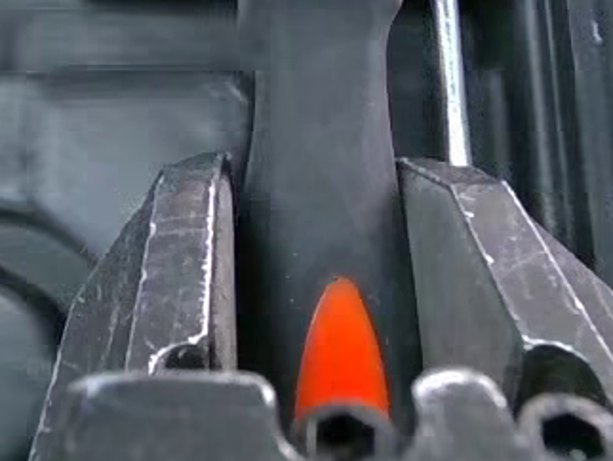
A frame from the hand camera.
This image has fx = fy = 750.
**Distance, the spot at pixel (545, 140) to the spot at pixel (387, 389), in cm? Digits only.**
6.2

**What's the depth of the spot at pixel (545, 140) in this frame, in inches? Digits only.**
5.0

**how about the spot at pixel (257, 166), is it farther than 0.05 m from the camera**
yep

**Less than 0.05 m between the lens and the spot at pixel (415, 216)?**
nope

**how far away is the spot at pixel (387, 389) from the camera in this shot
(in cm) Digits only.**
8.2

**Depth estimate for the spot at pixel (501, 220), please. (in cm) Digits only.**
7.9

